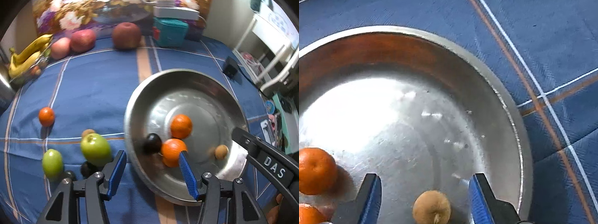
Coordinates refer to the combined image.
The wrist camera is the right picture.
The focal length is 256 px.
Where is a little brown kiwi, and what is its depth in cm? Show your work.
Location: (432, 210)
Endpoints: (413, 205), (451, 215)
Apparent size = √((451 - 413)² + (215 - 205)²) = 39 px
True size ≈ 2.5 cm
Depth = focal length · true size / apparent size = 256 · 2.5 / 39 = 16.4 cm
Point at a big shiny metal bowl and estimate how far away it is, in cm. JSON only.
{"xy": [511, 116], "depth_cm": 16.3}
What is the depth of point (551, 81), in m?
0.204
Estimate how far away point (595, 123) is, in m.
0.185
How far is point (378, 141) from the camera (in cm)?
20.2
